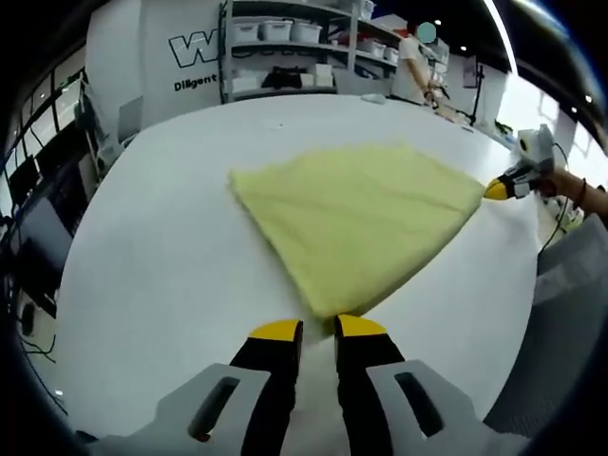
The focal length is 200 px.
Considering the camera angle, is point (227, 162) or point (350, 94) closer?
point (227, 162)

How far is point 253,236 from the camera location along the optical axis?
0.183 m

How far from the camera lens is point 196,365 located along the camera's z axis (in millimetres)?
97

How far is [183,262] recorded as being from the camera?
15.6 centimetres

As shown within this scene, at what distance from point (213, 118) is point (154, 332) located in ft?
2.190

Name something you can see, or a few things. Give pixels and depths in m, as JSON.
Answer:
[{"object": "white counter", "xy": [152, 285], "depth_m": 0.135}]

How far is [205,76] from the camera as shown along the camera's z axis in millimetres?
1641

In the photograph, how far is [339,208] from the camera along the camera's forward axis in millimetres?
207

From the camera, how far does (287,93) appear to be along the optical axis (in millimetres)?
2135

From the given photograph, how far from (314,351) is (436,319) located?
99mm

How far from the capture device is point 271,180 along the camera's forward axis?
0.242 metres

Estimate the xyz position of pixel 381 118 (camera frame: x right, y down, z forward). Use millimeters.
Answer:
(253, -381, 593)

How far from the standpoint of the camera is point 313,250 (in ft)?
0.549

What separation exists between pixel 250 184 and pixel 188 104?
2.468m

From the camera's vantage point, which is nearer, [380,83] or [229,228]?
[229,228]

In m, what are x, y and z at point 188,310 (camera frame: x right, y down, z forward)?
(-0.092, 0.063, 0.126)

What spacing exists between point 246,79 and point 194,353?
2.160 m

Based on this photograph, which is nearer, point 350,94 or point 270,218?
point 270,218
